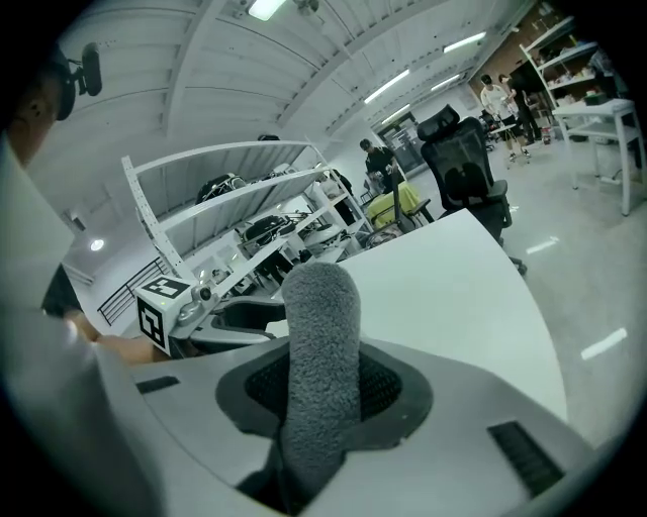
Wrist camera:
From the viewpoint of this photo, the spot at pixel (217, 220) is 1003mm away.
The range from the camera to the spot at pixel (272, 312) is 209mm.
The photo places the spot at pixel (436, 336) at a depth of 180mm.
Seen from the camera, the spot at pixel (272, 143) lies at a depth of 1243mm.
The camera is separated from the spot at pixel (417, 336) by 202mm.
